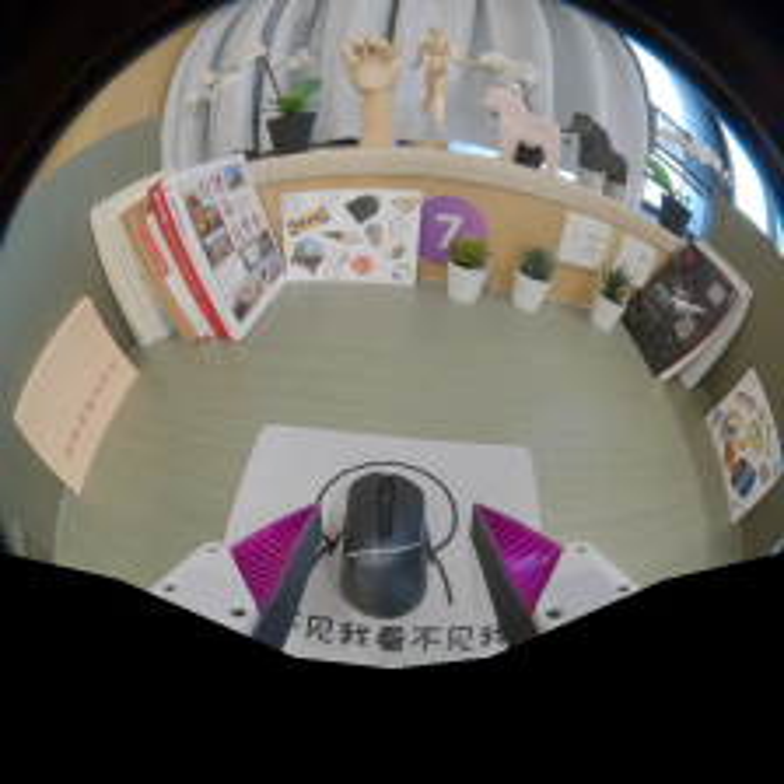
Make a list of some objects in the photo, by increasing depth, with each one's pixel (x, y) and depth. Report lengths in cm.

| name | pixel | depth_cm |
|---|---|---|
| black computer mouse | [386, 544] | 17.3 |
| white mouse pad | [288, 467] | 24.9 |
| book | [211, 218] | 27.4 |
| white wall socket | [582, 243] | 36.4 |
| small potted succulent | [610, 299] | 38.5 |
| small potted succulent | [533, 274] | 38.6 |
| small potted succulent | [467, 257] | 38.8 |
| colorful sticker sheet | [355, 236] | 40.5 |

